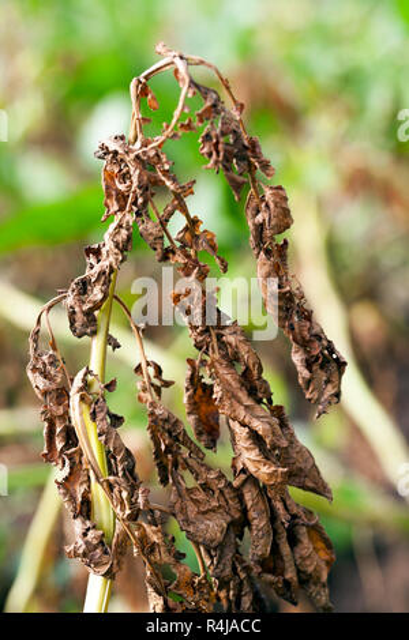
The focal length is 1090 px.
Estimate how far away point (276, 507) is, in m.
0.534
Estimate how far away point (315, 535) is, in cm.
55.7
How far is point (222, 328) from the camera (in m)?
0.526
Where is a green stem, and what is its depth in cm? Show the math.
Location: (98, 494)
Opposite edges: (98, 612), (115, 271)
Apparent span = sqrt((115 - 98)^2 + (612 - 271)^2) = 341 px
True span ≈ 16.0 cm
Depth = focal length * true span / apparent span = 1090 * 16.0 / 341 = 51.1 cm
